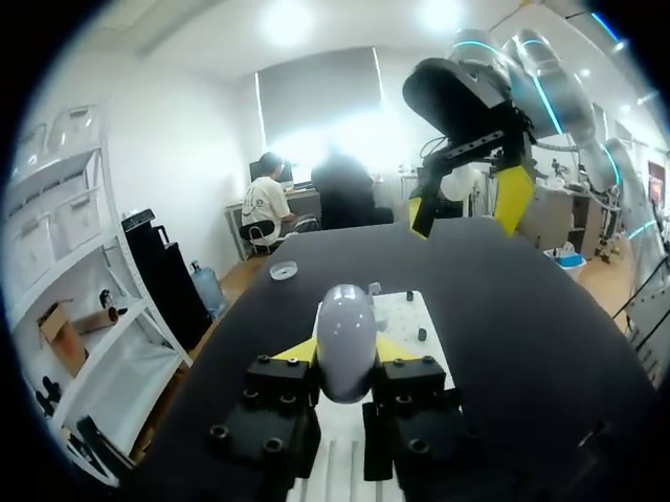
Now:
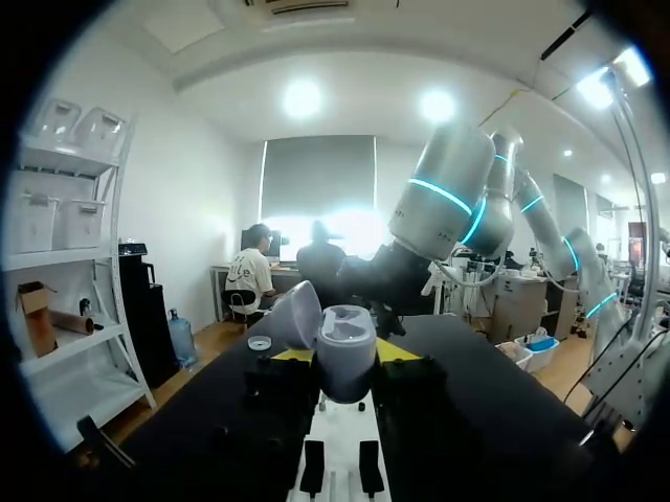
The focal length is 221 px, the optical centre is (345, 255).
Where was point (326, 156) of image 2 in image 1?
[324, 73]
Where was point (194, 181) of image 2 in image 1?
[188, 131]
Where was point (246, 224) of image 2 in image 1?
[253, 156]
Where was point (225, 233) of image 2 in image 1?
[233, 172]
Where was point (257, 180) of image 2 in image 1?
[255, 112]
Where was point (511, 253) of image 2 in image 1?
[534, 161]
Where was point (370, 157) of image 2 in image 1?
[372, 68]
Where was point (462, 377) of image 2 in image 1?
[522, 288]
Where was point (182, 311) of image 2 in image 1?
[204, 260]
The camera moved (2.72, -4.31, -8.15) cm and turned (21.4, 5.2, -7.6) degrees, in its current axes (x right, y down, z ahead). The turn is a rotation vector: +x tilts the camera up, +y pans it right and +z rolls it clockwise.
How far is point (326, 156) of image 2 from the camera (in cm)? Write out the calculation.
Match in image 1: (324, 73)
Lens distortion: too large to triangulate
Estimated depth ≈ 281.8 cm
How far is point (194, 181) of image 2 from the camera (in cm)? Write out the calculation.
Match in image 1: (188, 131)
Lens distortion: too large to triangulate
Estimated depth ≈ 185.6 cm
